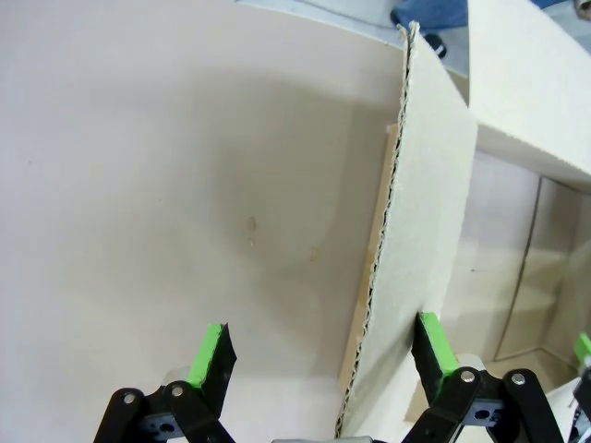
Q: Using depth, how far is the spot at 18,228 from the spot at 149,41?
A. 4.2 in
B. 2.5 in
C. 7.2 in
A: C. 7.2 in
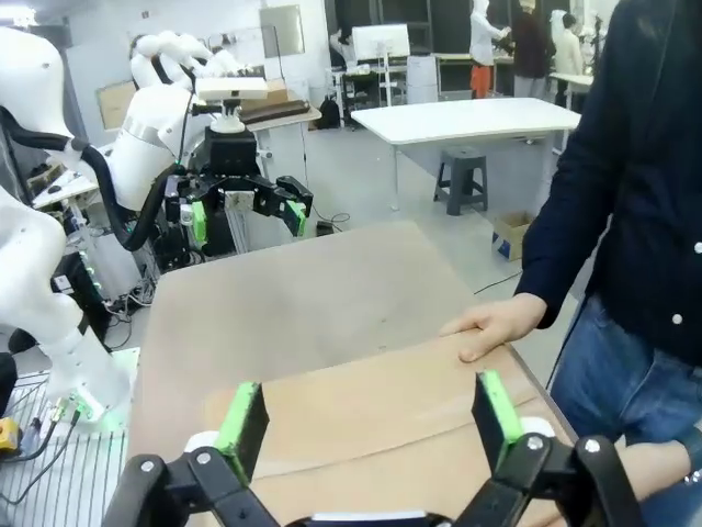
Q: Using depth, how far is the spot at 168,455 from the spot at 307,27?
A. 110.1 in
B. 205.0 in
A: B. 205.0 in
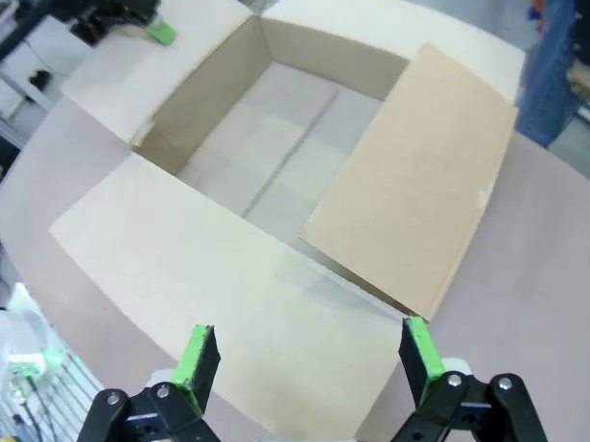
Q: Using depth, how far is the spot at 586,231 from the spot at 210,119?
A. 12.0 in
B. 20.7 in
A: B. 20.7 in
